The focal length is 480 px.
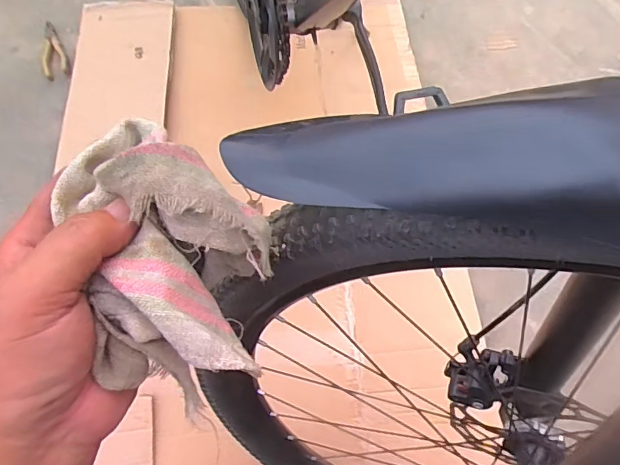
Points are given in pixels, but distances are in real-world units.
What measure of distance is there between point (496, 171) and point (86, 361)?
193mm

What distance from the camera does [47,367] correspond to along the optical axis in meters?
0.186

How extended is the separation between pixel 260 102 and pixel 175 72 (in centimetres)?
18.0

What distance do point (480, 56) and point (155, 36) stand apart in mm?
674

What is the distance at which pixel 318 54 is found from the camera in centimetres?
97.6

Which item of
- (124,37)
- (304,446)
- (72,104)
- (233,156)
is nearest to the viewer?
(233,156)

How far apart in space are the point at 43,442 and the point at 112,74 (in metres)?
0.849

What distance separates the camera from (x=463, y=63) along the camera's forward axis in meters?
0.997

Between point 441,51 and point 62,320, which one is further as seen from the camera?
point 441,51

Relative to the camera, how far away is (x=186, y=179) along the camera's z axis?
20.7 cm

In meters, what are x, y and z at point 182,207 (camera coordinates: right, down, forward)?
(-0.054, -0.010, 0.201)

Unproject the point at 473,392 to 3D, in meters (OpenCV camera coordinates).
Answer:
(0.141, 0.138, 0.410)

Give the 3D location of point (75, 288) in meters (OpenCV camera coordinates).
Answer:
(-0.095, 0.023, 0.194)

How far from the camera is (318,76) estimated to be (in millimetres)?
956

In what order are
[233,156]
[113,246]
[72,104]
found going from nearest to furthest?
[113,246], [233,156], [72,104]

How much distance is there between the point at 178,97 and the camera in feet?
2.856

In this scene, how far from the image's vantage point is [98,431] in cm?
22.4

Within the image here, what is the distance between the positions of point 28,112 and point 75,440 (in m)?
0.836

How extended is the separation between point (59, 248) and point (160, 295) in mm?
43

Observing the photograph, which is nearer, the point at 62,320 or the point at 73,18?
the point at 62,320

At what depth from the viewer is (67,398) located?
198mm

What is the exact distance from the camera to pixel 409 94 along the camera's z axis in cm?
70.4

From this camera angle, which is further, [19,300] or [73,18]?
[73,18]
